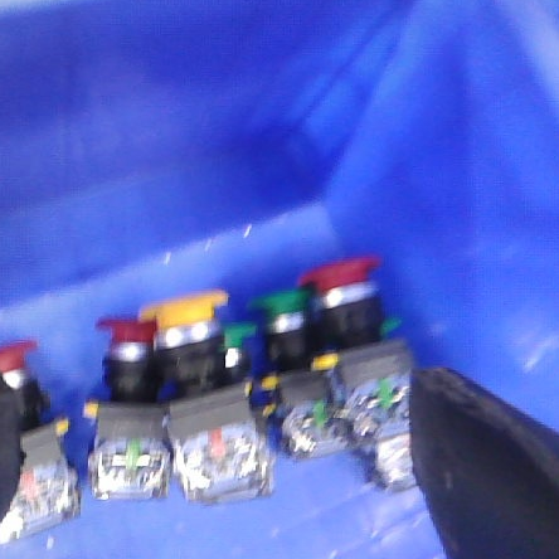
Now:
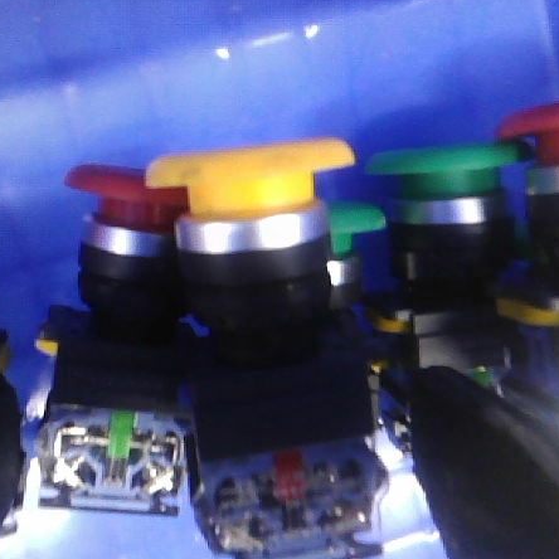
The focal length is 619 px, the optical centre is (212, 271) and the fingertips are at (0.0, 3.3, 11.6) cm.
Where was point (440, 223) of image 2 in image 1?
[283, 331]
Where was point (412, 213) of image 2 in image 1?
[270, 328]
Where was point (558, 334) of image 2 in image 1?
[336, 370]
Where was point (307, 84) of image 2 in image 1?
[209, 269]
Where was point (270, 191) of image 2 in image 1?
[196, 312]
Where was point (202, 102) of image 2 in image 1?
[159, 282]
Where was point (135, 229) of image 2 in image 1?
[132, 344]
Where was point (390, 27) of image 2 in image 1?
[250, 238]
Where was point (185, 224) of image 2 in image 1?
[157, 335]
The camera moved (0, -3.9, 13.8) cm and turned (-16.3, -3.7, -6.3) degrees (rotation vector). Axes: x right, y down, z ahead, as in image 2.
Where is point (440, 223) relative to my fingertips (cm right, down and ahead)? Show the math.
Same point in image 1: (283, 331)
Lens distortion: small
Corrected for the turn = (283, 331) rotated by (16.3, 3.7, 6.3) degrees = (328, 163)
Shift in x = 328 - 440 = -112 px
Pixels from centre = 328 - 212 = 116 px
Depth = (focal length * move right - pixels from centre * move ahead) / shift = (619 * 0 - 116 * 13.8) / (-112) = (0 - 1600.8) / (-112) = -1600.8 / (-112) = 14.3 cm
Right of the camera = (x - centre x) * depth / focal length = (440 - 212) * 14.3 / 619 = 5.3 cm
Down from the camera = (y - centre y) * depth / focal length = (223 - 271) * 14.3 / 619 = -1.1 cm
From the fingertips = (right, down, depth) - fingertips = (5.3, -1.1, 14.3) - (0.0, 3.3, 11.6) = (5.3, -4.4, 2.7) cm
Is that point where the fingertips would close? no
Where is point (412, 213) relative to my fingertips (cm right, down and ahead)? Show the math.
Same point in image 1: (270, 328)
Lens distortion: small
Corrected for the turn = (270, 328) rotated by (16.3, 3.7, 6.3) degrees = (315, 159)
Shift in x = 315 - 412 = -97 px
Pixels from centre = 315 - 212 = 103 px
Depth = (focal length * move right - pixels from centre * move ahead) / shift = (619 * 0 - 103 * 13.8) / (-97) = (0 - 1421.4) / (-97) = -1421.4 / (-97) = 14.7 cm
Right of the camera = (x - centre x) * depth / focal length = (412 - 212) * 14.7 / 619 = 4.7 cm
Down from the camera = (y - centre y) * depth / focal length = (213 - 271) * 14.7 / 619 = -1.4 cm
From the fingertips = (right, down, depth) - fingertips = (4.7, -1.4, 14.7) - (0.0, 3.3, 11.6) = (4.7, -4.7, 3.1) cm
Is that point where the fingertips would close? no
